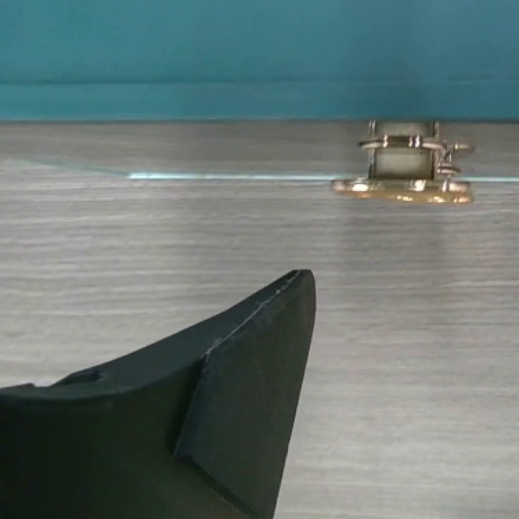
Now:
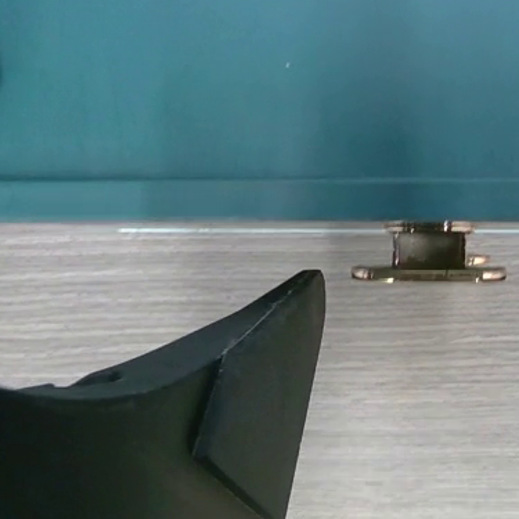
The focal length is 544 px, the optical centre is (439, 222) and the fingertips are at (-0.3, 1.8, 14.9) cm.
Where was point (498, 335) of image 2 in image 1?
[487, 280]
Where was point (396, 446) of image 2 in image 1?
[387, 383]
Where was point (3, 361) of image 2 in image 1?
[23, 299]
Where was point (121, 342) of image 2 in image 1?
[132, 282]
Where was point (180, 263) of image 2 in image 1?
[188, 209]
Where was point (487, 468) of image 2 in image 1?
[474, 406]
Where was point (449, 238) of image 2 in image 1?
[422, 154]
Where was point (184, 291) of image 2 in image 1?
[192, 235]
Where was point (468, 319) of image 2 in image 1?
[457, 263]
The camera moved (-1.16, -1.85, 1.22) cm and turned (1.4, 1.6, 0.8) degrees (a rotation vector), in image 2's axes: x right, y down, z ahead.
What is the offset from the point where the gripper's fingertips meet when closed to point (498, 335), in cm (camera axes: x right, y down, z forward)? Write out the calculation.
Same point in image 1: (487, 280)
Lens distortion: small
Corrected for the turn = (487, 280) rotated by (-1.4, -1.6, -0.8) degrees = (473, 293)
Parallax in y = 293 - 335 = -42 px
Pixels from centre = 293 - 222 = 71 px
Depth = (focal length · move down - pixels from centre · move ahead) / parallax = (544 · (-1.85) - 71 · 1.22) / (-42) = (-1006.4 - 86.62) / (-42) = -1093.02 / (-42) = 26.0 cm
Right of the camera = (x - centre x) · depth / focal length = (498 - 439) · 26.0 / 544 = 2.8 cm
Down from the camera = (y - centre y) · depth / focal length = (335 - 222) · 26.0 / 544 = 5.4 cm
From the fingertips = (right, down, depth) - fingertips = (2.8, 5.4, 26.0) - (-0.3, 1.8, 14.9) = (3.1, 3.6, 11.1) cm
Would the fingertips close on that exact spot? no
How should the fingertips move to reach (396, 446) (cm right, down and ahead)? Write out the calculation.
Same point in image 1: (387, 383)
Lens distortion: small
Corrected for the turn = (387, 383) rotated by (-1.4, -1.6, -0.8) degrees = (374, 399)
Parallax in y = 399 - 446 = -47 px
Pixels from centre = 399 - 222 = 177 px
Depth = (focal length · move down - pixels from centre · move ahead) / parallax = (544 · (-1.85) - 177 · 1.22) / (-47) = (-1006.4 - 215.94) / (-47) = -1222.34 / (-47) = 26.0 cm
Right of the camera = (x - centre x) · depth / focal length = (396 - 439) · 26.0 / 544 = -2.1 cm
Down from the camera = (y - centre y) · depth / focal length = (446 - 222) · 26.0 / 544 = 10.7 cm
From the fingertips = (right, down, depth) - fingertips = (-2.1, 10.7, 26.0) - (-0.3, 1.8, 14.9) = (-1.8, 8.9, 11.1) cm
Would the fingertips close on that exact spot? no
